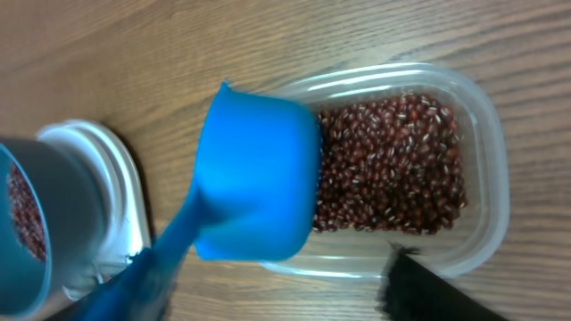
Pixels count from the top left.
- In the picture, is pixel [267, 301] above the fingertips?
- no
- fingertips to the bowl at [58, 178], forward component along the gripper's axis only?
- 0.140 metres
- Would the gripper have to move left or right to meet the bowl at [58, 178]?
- left
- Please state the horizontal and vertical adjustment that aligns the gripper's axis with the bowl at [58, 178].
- 0.191 metres to the left and 0.045 metres down
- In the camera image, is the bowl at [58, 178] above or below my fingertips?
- above
